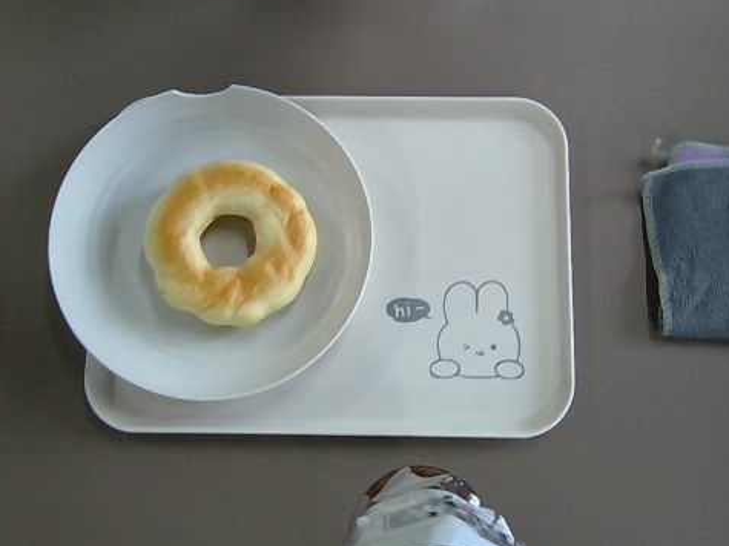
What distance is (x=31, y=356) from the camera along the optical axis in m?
0.467

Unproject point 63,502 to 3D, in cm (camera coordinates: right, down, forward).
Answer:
(-18.9, 14.5, 44.7)

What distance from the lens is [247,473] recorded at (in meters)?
0.446

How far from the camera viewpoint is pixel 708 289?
44.6cm

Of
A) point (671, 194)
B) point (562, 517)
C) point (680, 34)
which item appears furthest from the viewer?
point (680, 34)

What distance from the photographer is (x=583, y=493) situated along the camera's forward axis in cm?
43.4

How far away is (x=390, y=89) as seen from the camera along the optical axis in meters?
0.492

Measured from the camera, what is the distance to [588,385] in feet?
1.466

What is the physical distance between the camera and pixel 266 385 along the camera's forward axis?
0.427m

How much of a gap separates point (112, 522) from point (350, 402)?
0.166 metres

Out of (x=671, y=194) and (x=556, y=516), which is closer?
(x=556, y=516)

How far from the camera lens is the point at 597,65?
0.489m

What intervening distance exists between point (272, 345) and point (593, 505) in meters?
0.224

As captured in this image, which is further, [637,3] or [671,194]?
[637,3]

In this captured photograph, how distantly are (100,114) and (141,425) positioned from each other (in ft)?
0.707

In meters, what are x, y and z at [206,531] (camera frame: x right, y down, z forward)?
(-0.098, 0.161, 0.440)

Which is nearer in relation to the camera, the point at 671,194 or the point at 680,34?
the point at 671,194

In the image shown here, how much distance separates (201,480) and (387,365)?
0.451ft

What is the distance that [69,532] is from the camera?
1.455 feet

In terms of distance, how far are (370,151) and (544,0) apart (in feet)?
0.539

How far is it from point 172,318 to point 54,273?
0.245 feet

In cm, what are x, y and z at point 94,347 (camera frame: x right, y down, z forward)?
(-16.3, 4.5, 43.0)

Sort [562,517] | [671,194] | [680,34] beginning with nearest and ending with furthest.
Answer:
[562,517]
[671,194]
[680,34]
